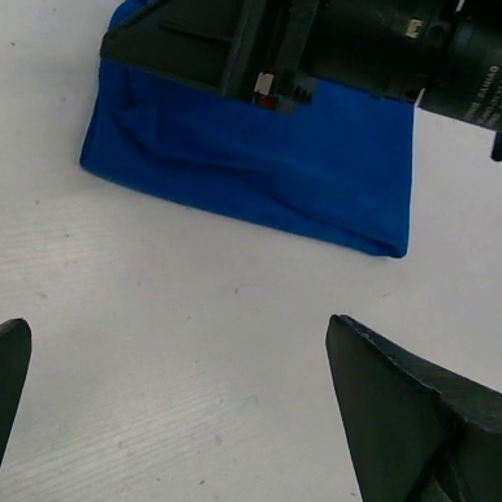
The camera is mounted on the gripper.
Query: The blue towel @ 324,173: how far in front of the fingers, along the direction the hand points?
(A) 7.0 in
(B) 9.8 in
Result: B
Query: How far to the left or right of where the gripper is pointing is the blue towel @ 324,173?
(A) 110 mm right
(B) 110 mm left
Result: A
